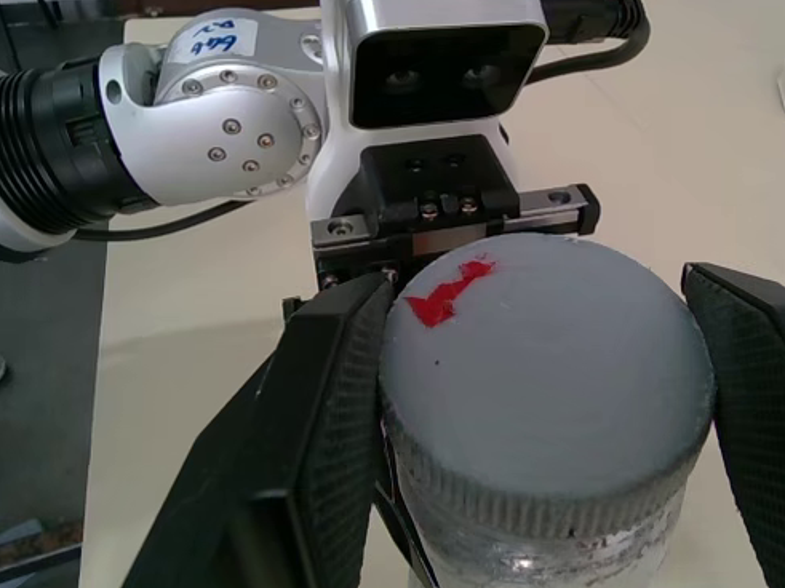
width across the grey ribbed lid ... 45 mm
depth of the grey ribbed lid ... 88 mm
